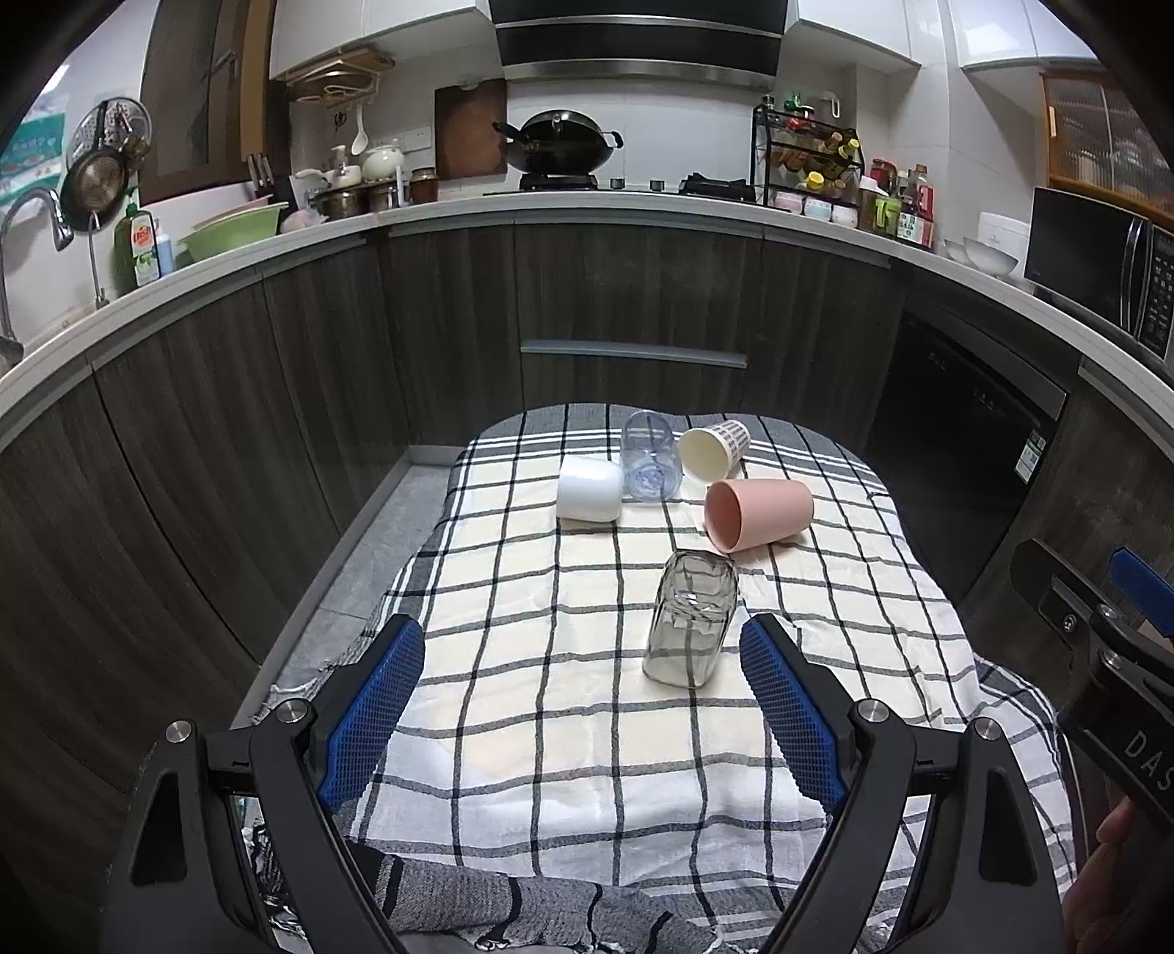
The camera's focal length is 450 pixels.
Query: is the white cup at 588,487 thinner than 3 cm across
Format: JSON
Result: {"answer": false}
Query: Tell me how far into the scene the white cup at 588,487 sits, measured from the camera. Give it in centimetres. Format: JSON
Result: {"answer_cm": 44.4}
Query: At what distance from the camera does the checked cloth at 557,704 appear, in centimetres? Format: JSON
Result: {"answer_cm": 31.2}
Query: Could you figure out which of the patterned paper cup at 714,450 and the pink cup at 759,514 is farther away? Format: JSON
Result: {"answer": "patterned paper cup"}
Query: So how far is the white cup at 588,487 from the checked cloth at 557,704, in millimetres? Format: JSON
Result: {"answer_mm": 213}
